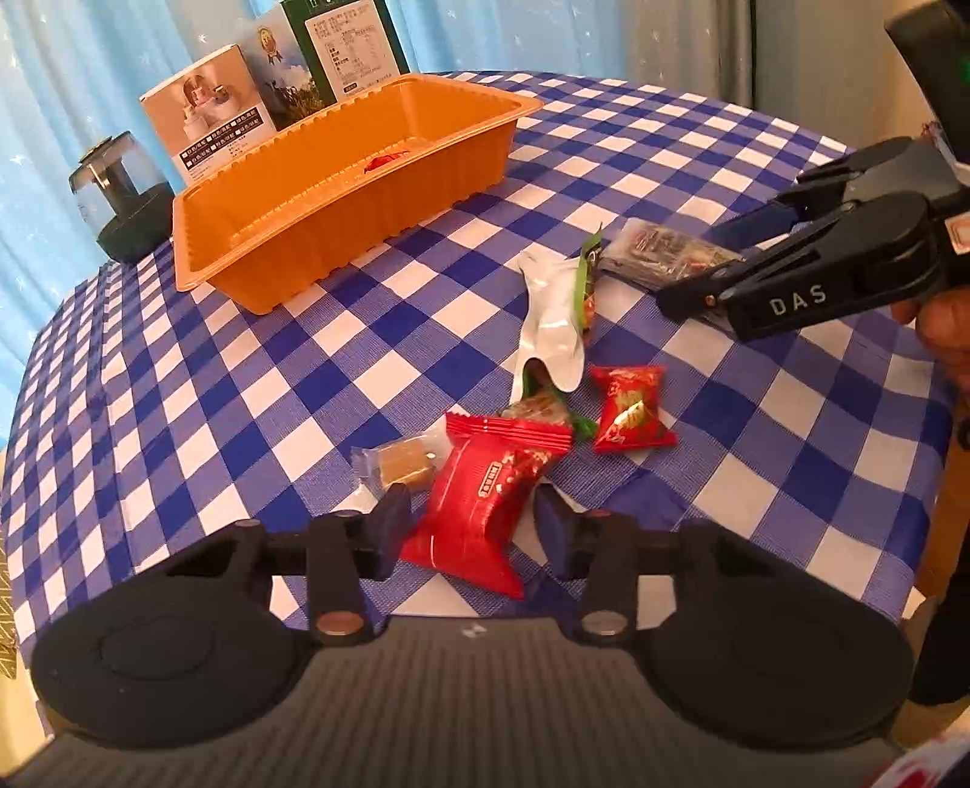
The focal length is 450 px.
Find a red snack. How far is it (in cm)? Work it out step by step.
Pixel: (486, 480)
Endpoints: (461, 577), (511, 418)
Size in pixels = √((511 − 461)² + (577 − 418)²) = 167 px
Actual size ≈ 5.7 cm
Distance = focal length × actual size ÷ size in pixels = 450 × 5.7 ÷ 167 = 15.4 cm
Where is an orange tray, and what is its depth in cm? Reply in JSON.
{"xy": [247, 244], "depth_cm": 22.7}
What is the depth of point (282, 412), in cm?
23.0
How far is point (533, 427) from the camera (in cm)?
15.3
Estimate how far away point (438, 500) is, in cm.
14.6
